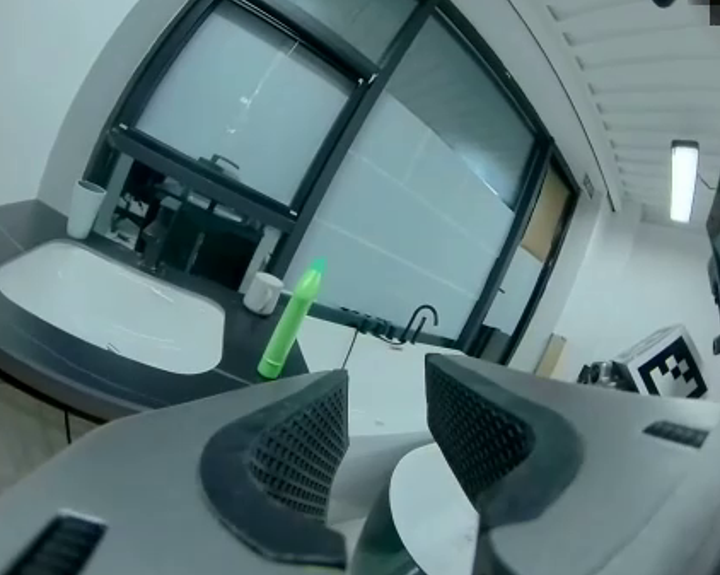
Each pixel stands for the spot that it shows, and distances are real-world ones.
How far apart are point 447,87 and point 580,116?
3.915 feet

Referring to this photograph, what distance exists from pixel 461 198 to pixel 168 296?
166.2 centimetres

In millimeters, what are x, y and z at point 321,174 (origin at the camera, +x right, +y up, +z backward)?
(-185, 509, -1103)

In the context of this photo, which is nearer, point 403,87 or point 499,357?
point 403,87

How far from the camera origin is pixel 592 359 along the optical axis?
7.668ft

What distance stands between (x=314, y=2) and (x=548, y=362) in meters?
3.597

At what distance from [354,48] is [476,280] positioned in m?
1.802

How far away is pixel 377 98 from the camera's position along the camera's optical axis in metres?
1.118

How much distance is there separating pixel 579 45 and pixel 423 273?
199.5 centimetres

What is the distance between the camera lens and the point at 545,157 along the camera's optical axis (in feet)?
5.679

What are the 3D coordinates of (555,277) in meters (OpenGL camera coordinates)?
(2.062, 0.032, -2.312)

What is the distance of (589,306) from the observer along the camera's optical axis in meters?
2.398

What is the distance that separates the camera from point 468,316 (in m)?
2.069

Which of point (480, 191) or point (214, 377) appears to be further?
point (480, 191)

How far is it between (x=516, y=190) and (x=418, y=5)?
1.596 m

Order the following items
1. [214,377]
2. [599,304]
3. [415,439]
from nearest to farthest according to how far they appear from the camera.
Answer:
[214,377]
[415,439]
[599,304]

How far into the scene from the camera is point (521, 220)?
6.080 feet

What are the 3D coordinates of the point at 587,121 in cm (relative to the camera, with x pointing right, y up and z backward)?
(185.7, 127.6, -133.8)

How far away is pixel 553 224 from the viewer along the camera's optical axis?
7.219 ft

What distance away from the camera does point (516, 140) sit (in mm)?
1656

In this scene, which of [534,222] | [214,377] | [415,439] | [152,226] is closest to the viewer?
[214,377]

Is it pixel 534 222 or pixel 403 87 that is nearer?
pixel 403 87

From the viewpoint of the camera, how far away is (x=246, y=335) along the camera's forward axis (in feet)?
1.844
